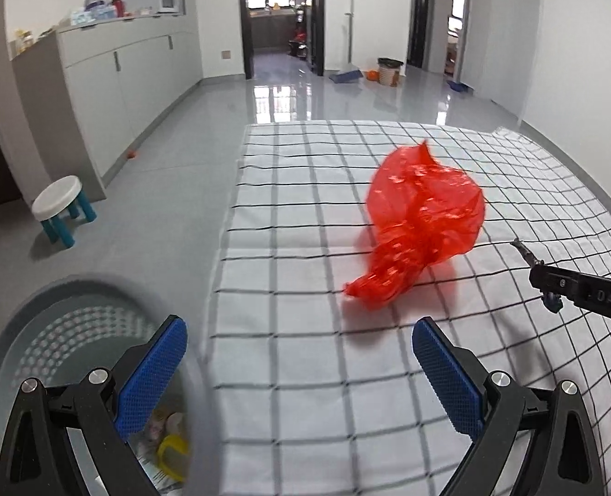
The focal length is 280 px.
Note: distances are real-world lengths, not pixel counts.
How much is the distance from point (102, 59) to point (460, 69)? No need to be exact. Reply in plain English.
=> In the real scene, point (102, 59) and point (460, 69) are separated by 3830 mm, point to point.
How much distance lies between point (420, 464) and point (183, 381), point to point? No need to be exact. Reply in plain English.
=> Point (420, 464) and point (183, 381) sit about 161 mm from each other.
ok so point (467, 113) and point (183, 381), which one is further away from the camera in this shot
Reply in plain English.
=> Of the two, point (467, 113) and point (183, 381), the farther is point (467, 113).
